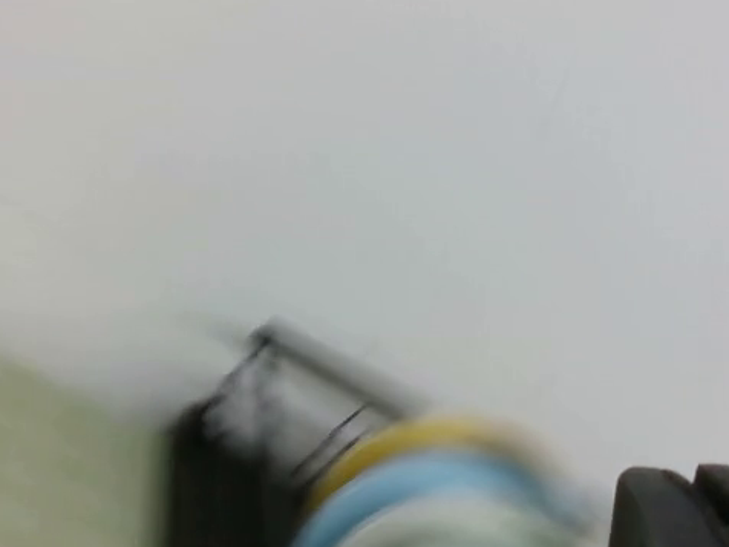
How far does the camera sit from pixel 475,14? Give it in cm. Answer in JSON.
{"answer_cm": 65.8}

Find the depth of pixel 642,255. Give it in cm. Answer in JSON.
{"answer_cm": 72.3}

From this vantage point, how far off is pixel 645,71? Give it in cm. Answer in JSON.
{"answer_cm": 67.7}

